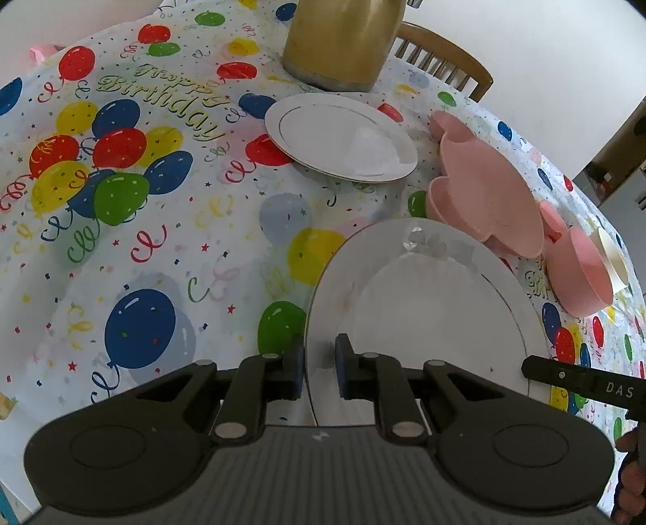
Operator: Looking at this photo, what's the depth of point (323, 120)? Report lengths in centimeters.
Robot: 29
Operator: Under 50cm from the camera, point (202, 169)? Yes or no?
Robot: Yes
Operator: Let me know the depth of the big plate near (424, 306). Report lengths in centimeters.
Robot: 20
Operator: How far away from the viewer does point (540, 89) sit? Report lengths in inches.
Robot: 33
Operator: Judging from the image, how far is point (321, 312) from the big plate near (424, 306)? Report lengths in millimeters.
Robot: 83
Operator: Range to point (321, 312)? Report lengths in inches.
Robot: 6
